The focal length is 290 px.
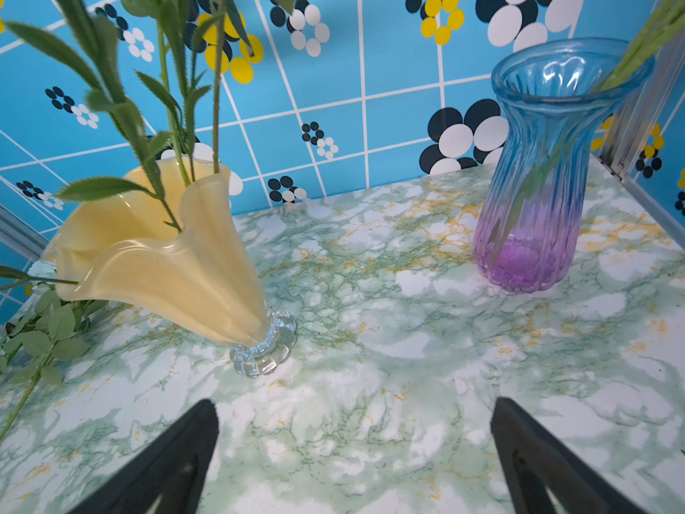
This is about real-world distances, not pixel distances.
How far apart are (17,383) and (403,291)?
1.933 feet

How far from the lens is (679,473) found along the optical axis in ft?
0.73

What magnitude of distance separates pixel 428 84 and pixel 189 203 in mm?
392

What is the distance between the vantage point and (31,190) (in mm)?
585

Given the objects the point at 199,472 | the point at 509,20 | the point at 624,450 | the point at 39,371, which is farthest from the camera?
the point at 39,371

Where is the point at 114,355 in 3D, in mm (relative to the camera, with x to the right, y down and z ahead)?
(-343, 138, 438)

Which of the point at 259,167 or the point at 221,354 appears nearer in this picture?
the point at 221,354

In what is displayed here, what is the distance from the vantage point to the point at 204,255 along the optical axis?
223 millimetres

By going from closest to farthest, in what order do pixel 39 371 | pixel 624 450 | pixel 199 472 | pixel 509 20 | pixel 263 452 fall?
pixel 199 472 < pixel 624 450 < pixel 263 452 < pixel 509 20 < pixel 39 371

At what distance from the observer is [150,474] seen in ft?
0.22

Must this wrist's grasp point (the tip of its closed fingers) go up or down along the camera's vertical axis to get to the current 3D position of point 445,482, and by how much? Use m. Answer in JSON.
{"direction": "down", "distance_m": 0.136}

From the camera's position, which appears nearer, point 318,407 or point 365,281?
point 318,407

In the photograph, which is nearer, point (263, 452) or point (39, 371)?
point (263, 452)

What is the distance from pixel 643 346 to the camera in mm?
283

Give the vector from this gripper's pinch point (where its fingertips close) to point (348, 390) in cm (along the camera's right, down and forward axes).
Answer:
(0.5, 9.1, 22.8)

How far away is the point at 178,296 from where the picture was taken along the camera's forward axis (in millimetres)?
239

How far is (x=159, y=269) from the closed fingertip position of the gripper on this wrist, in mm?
183

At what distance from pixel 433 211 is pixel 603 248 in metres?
0.22

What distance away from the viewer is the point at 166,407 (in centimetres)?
36.3

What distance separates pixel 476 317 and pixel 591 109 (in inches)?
8.66

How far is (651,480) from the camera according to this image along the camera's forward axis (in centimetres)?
22.3

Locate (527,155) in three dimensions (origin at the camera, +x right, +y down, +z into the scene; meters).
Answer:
(0.169, -0.086, 0.257)

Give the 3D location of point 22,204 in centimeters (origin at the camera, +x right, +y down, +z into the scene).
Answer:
(-67.0, -10.2, 61.1)

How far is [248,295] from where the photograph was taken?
29.4cm

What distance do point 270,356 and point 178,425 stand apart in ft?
0.97

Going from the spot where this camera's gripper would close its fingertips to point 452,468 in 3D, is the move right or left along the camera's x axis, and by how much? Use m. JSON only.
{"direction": "right", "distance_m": 0.096}

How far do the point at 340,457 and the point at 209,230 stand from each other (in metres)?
0.23
